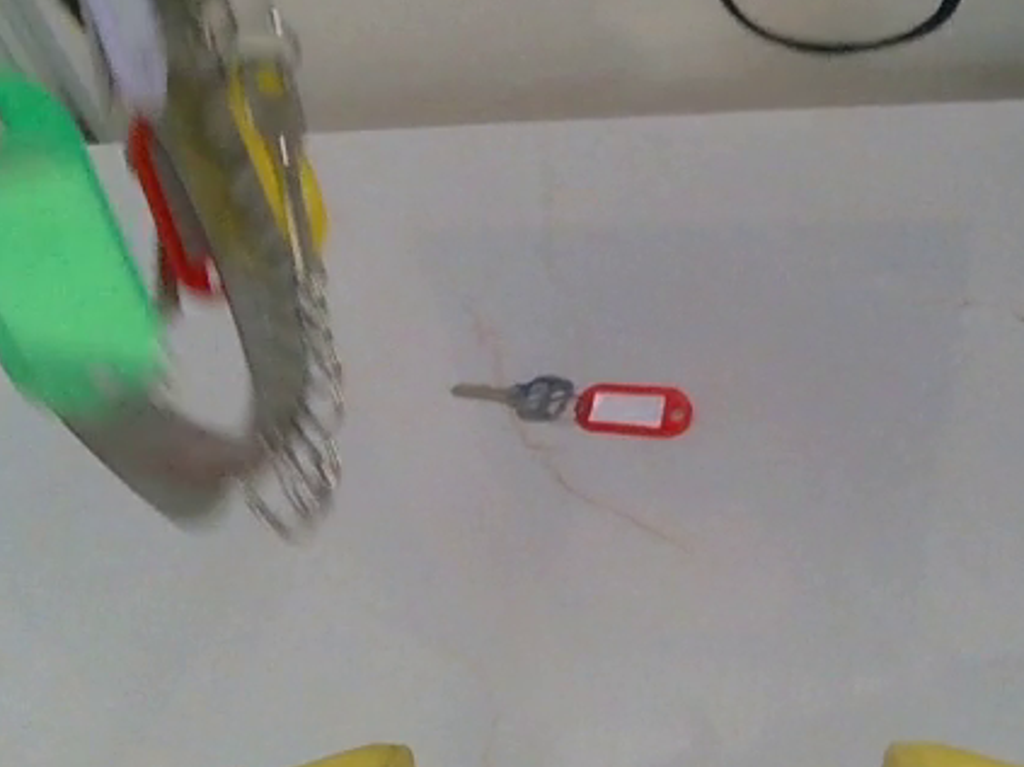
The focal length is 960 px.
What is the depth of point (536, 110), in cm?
63.8
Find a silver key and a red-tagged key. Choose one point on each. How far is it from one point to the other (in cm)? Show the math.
Silver key: at (543, 398), depth ≈ 39.7 cm
Red-tagged key: at (628, 410), depth ≈ 38.2 cm
Offset in the image plane ≈ 3.6 cm
Depth offset = 39.7 - 38.2 = 1.5 cm
Straight-line distance = sqrt(offset in the image plane^2 + depth offset^2) = sqrt(3.6^2 + 1.5^2) = 3.9 cm
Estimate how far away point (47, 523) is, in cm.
38.6
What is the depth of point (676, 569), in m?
0.328
